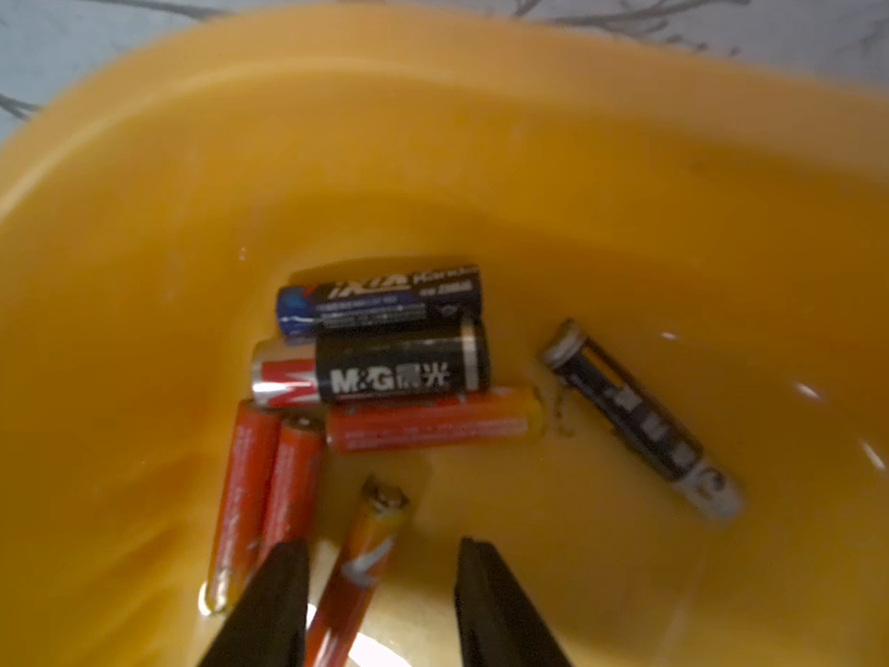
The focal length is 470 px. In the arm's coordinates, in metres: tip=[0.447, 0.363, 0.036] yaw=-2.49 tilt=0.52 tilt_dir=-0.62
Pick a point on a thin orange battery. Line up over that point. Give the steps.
Thin orange battery: pixel (354, 583)
Where the gripper would land: (387, 561)
Error right in the image ≈ -0.007 m
Error up in the image ≈ -0.005 m
Image right, in the arm's axes = (cos(yaw), sin(yaw)) = (cos(-2.49), sin(-2.49)) = (-0.795, -0.606)
Image up, in the arm's axes = (-sin(yaw), cos(yaw)) = (0.606, -0.795)
Move = error right × image right + error up × image up = -0.007 × (-0.795, -0.606) + (-0.005) × (0.606, -0.795) = (0.003, 0.008) m
New position = tip + move = (0.447, 0.363) + (0.003, 0.008) = (0.450, 0.371) m
Length of the move = √(0.003² + 0.008²) = 0.009 m
Lined up before moving (within 0.02 m)? 0.009 < 0.02, so yes
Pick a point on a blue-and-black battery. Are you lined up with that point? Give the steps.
Blue-and-black battery: pixel (376, 299)
Where the gripper would land: (387, 561)
Error right in the image ≈ -0.002 m
Error up in the image ≈ 0.052 m
Image right, in the arm's axes = (cos(yaw), sin(yaw)) = (cos(-2.49), sin(-2.49)) = (-0.795, -0.606)
Image up, in the arm's axes = (-sin(yaw), cos(yaw)) = (0.606, -0.795)
Move = error right × image right + error up × image up = -0.002 × (-0.795, -0.606) + 0.052 × (0.606, -0.795) = (0.033, -0.040) m
New position = tip + move = (0.447, 0.363) + (0.033, -0.040) = (0.480, 0.323) m
Length of the move = √(0.033² + (-0.040)²) = 0.052 m
Lined up (within 0.02 m)? 0.052 ≥ 0.02, so no
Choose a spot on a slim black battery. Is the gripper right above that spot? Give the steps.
Slim black battery: pixel (648, 419)
Where the gripper would land: (387, 561)
Error right in the image ≈ 0.049 m
Error up in the image ≈ 0.030 m
Image right, in the arm's axes = (cos(yaw), sin(yaw)) = (cos(-2.49), sin(-2.49)) = (-0.795, -0.606)
Image up, in the arm's axes = (-sin(yaw), cos(yaw)) = (0.606, -0.795)
Move = error right × image right + error up × image up = 0.049 × (-0.795, -0.606) + 0.030 × (0.606, -0.795) = (-0.021, -0.054) m
New position = tip + move = (0.447, 0.363) + (-0.021, -0.054) = (0.426, 0.309) m
Length of the move = √((-0.021)² + (-0.054)²) = 0.058 m
Lined up (within 0.02 m)? 0.058 ≥ 0.02, so no
